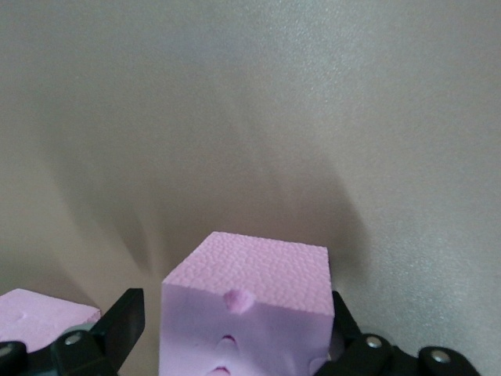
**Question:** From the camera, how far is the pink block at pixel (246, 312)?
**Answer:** 103 mm

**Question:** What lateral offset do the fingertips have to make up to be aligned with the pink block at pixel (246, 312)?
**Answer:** 8 mm right

